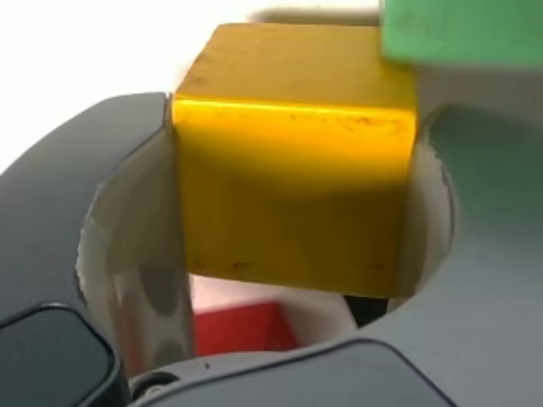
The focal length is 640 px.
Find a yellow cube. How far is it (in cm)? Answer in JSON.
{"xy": [292, 117], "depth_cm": 10.4}
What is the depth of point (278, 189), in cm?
11.1
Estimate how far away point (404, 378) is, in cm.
5.9
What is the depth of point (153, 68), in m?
0.17
